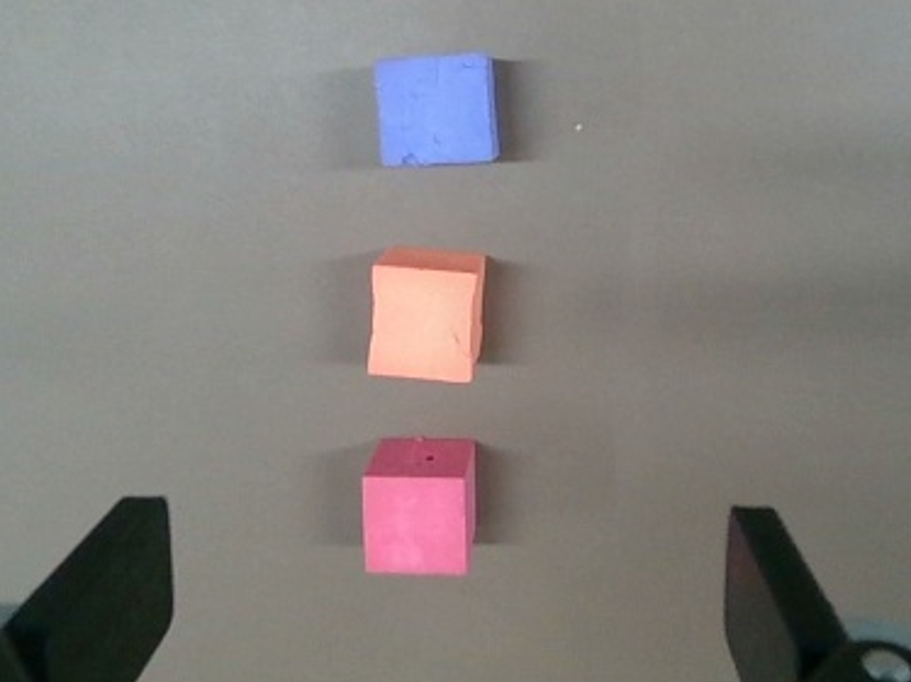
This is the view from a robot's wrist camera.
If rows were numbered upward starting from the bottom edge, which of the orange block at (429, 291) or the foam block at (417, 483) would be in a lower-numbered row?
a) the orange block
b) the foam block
b) the foam block
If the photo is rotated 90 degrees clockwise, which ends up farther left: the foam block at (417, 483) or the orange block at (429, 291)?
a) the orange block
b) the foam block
b) the foam block
